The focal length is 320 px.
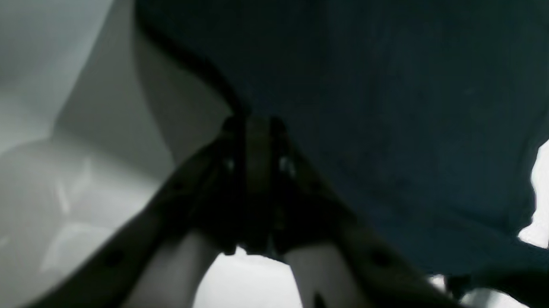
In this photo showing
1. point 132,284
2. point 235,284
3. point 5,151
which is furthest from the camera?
point 235,284

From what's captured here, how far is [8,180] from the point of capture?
15.0 centimetres

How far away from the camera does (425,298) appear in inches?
2.26

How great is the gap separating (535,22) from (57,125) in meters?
0.51

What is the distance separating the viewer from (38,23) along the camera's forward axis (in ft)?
0.48

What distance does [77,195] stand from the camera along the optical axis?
16.9cm

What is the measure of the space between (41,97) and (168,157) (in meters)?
0.07

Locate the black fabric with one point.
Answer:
(368, 43)

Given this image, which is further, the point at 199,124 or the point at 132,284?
the point at 199,124

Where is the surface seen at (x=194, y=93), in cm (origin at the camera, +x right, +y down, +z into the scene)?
(-4.6, -3.5, 17.9)

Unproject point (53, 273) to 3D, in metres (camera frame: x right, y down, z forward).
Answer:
(-0.120, 0.065, 0.168)

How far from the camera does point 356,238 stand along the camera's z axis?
69 millimetres

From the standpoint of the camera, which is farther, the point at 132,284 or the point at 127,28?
the point at 127,28

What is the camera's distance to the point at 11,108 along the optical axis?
146 millimetres

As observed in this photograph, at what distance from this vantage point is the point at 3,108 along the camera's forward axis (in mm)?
145

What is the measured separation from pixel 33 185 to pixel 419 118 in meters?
0.29

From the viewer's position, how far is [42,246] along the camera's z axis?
0.534ft

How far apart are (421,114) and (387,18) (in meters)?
0.09
